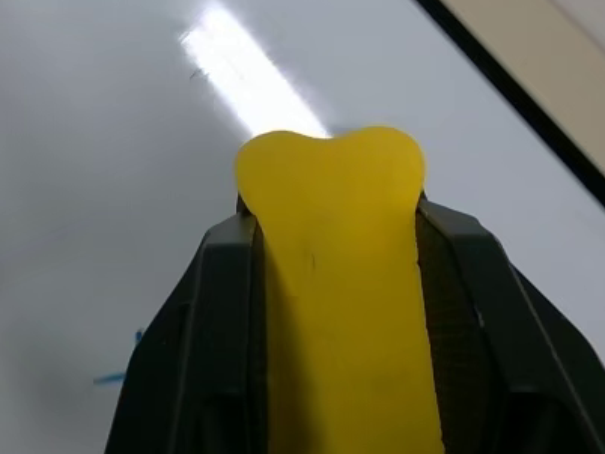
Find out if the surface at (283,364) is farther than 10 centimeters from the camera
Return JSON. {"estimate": false}
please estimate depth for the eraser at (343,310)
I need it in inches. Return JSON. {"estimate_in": 3.5}
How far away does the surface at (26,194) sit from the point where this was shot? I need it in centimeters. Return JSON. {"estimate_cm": 13.5}
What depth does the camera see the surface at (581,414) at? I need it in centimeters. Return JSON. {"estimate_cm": 6.3}
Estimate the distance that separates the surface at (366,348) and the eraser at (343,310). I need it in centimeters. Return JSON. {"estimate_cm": 0.6}
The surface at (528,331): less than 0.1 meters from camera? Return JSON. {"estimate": true}
